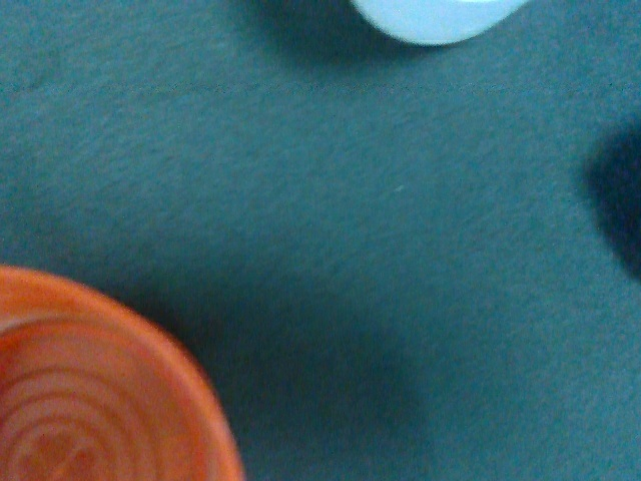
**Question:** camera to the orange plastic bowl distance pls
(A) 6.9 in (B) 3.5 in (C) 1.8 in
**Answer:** A

